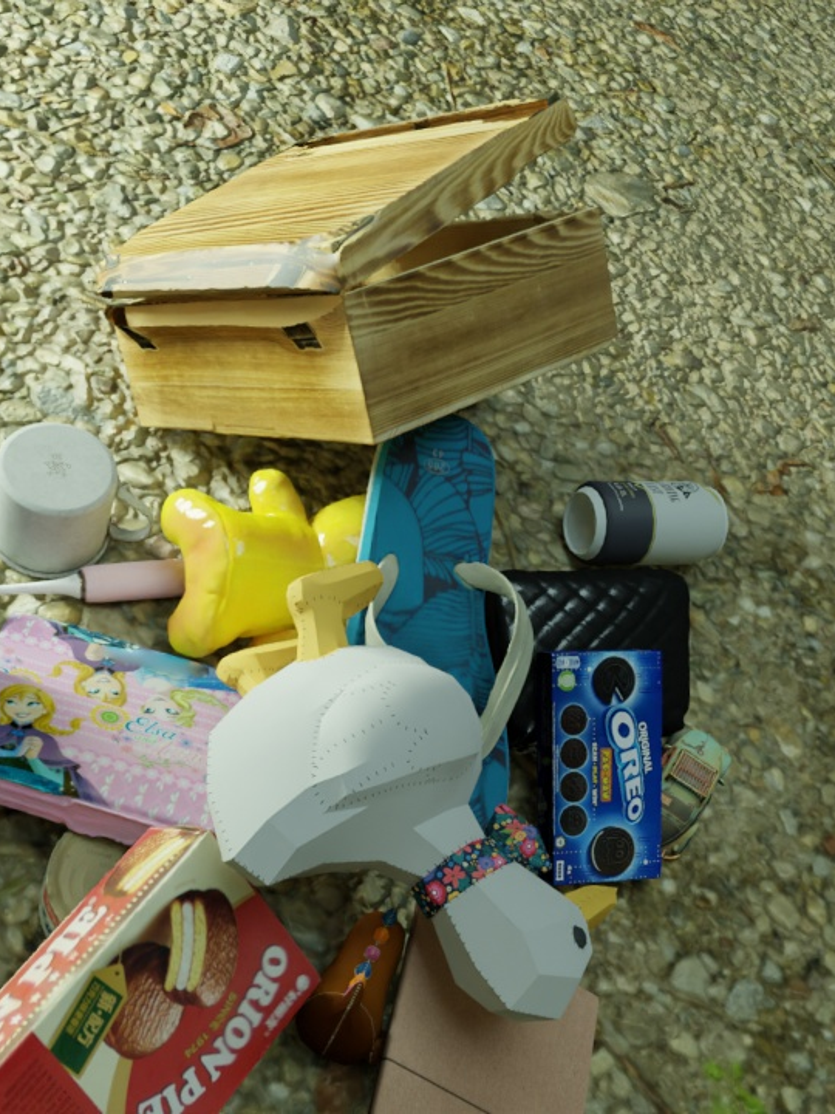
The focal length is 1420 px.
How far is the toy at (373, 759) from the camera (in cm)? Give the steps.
Opposite edges: (483, 562), (485, 1009)
Physical span across the line of sight ~ 24.4 cm
Span in the image = sqrt((485 - 483)**2 + (1009 - 562)**2) = 447 px
Distance = focal length * physical span / span in the image = 1420 * 24.4 / 447 = 77.5 cm
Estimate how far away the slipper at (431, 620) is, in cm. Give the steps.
Opposite edges: (465, 417), (481, 825)
Physical span across the line of sight ~ 25.5 cm
Span in the image = sqrt((481 - 465)**2 + (825 - 417)**2) = 408 px
Distance = focal length * physical span / span in the image = 1420 * 25.5 / 408 = 88.8 cm
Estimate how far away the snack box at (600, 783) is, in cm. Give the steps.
Opposite edges: (606, 650), (606, 884)
Physical span across the line of sight ~ 15.2 cm
Span in the image = 884 - 650 = 234 px
Distance = focal length * physical span / span in the image = 1420 * 15.2 / 234 = 92.2 cm
